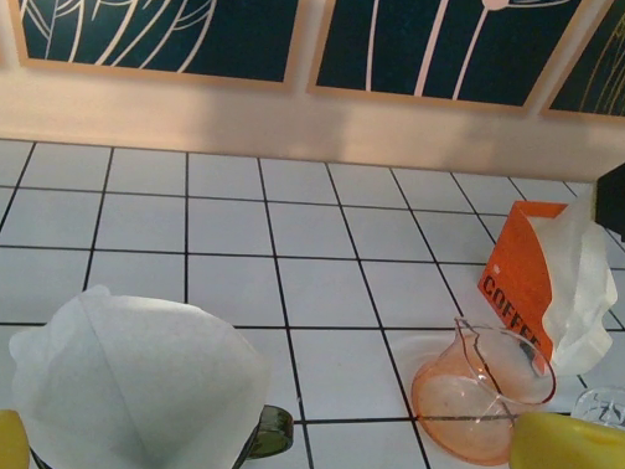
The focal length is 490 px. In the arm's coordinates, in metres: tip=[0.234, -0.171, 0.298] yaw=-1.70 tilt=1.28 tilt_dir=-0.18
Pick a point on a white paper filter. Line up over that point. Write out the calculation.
White paper filter: at (141, 391)
Where the gripper would land: below the image
Offset right in the image ≈ -0.039 m
Offset up in the image ≈ 0.093 m
Image right, in the arm's axes = (cos(yaw), sin(yaw)) = (cos(-1.70), sin(-1.70)) = (-0.129, -0.992)
Image up, in the arm's axes = (-sin(yaw), cos(yaw)) = (0.992, -0.129)
Move = offset right * image right + offset up * image up = -0.039 * (-0.129, -0.992) + 0.093 * (0.992, -0.129) = (0.097, 0.027) m
Target = tip + move = (0.234, -0.171) + (0.097, 0.027) = (0.331, -0.144) m
Distance to move = sqrt(0.097^2 + 0.027^2) = 0.101 m
Already lined up (within 0.02 m)? 0.101 >= 0.02, so no
